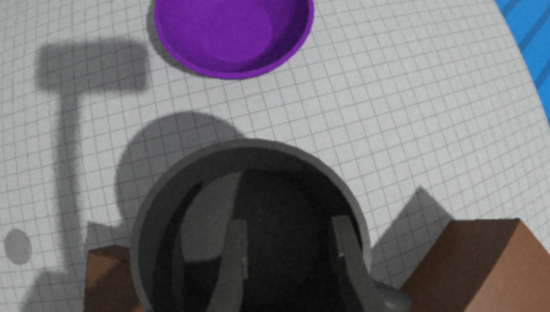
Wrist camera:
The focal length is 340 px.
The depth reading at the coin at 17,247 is 175 mm.
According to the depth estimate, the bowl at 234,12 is 208 mm from the camera.
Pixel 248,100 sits 203 mm from the camera.
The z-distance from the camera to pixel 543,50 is 232 mm.
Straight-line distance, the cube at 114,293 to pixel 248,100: 132 mm.
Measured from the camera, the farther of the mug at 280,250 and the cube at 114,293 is the mug.
